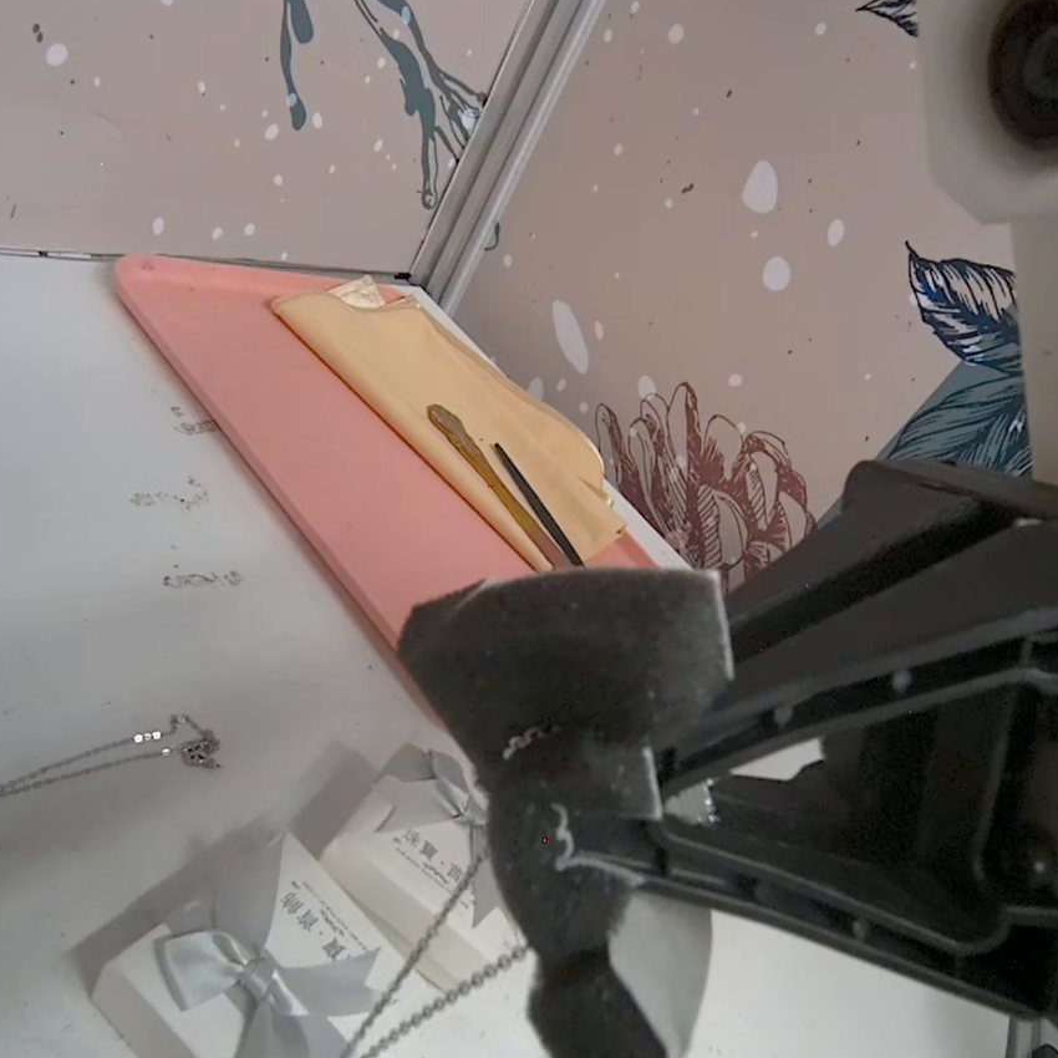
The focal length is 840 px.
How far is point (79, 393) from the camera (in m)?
0.438
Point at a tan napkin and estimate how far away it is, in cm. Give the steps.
Pixel: (397, 357)
Endpoints: (341, 287), (605, 546)
Size in pixels = sqrt((605 - 341)^2 + (546 - 287)^2) = 370 px
True size: about 28.1 cm
Distance from the camera = focal length * true size / size in pixels = 840 * 28.1 / 370 = 63.8 cm
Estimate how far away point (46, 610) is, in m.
0.345
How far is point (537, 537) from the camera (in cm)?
58.2
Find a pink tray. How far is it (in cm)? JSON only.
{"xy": [405, 544], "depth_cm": 50.2}
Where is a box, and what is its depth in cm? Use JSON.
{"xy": [280, 912], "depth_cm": 28.8}
